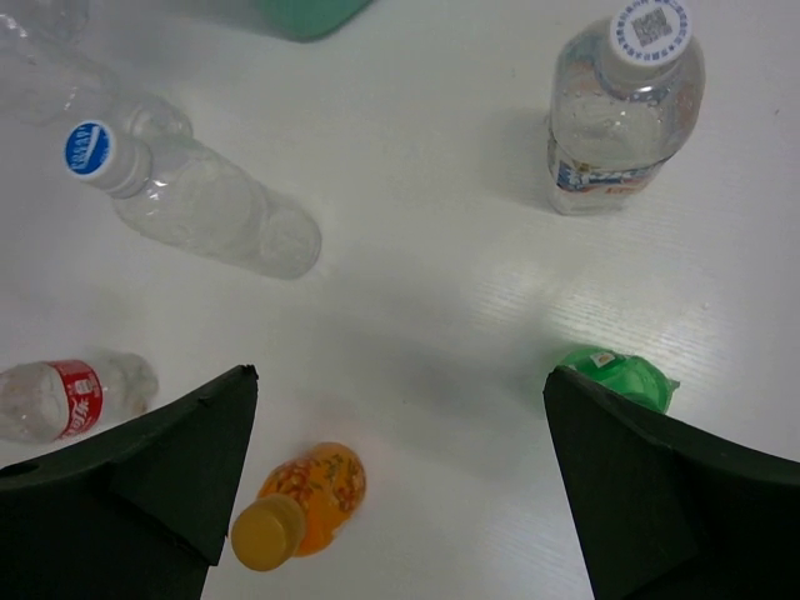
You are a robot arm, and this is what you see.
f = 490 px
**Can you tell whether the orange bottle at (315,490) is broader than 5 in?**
No.

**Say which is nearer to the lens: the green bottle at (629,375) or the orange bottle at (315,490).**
Going with the green bottle.

